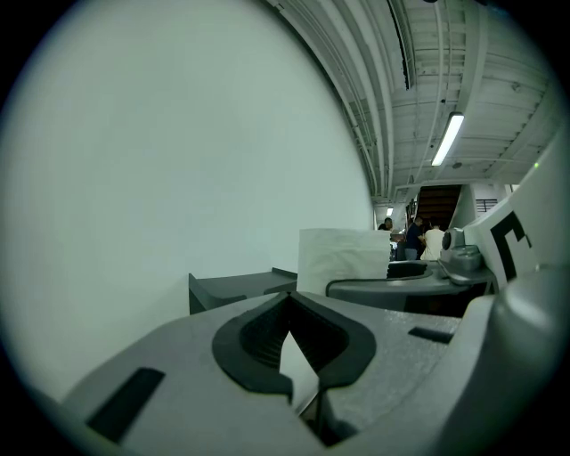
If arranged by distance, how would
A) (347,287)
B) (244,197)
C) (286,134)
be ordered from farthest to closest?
(286,134) → (244,197) → (347,287)

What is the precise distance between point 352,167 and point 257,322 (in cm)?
141.0

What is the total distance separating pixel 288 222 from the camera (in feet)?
1.11

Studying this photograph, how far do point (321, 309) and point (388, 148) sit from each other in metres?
2.41

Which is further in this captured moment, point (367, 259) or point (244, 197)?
point (244, 197)

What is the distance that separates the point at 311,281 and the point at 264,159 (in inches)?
10.35

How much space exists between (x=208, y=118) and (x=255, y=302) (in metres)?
0.27

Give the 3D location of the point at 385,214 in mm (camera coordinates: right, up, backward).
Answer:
(3567, 474, -4199)

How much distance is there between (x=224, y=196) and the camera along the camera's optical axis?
20.5cm

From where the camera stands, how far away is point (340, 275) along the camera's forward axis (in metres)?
0.10

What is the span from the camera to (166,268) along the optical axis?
13.5cm

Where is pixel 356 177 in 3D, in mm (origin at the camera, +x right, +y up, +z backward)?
(761, 537, -1306)

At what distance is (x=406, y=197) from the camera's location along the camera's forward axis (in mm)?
3380

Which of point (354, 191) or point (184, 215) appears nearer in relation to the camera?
point (184, 215)

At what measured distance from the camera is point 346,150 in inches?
38.93

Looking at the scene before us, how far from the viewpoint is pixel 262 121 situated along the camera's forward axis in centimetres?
26.2

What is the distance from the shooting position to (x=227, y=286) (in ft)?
0.50

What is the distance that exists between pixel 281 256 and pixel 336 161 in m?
0.68

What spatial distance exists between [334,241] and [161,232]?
197 millimetres

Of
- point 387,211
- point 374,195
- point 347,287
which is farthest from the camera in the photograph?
point 387,211

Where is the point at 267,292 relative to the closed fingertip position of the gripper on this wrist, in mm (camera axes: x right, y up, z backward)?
(-30, -24, -39)

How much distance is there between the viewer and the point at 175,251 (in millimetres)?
147

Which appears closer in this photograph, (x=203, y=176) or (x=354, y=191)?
(x=203, y=176)

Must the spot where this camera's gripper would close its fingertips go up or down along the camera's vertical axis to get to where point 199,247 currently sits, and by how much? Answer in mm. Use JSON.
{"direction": "up", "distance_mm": 25}

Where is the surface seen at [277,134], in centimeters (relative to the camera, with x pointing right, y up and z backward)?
(-2.2, 23.8, -30.6)

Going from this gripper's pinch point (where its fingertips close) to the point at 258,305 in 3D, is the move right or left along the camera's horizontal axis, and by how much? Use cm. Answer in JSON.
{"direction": "left", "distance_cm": 2.6}

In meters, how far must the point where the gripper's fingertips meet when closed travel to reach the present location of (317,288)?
0.02
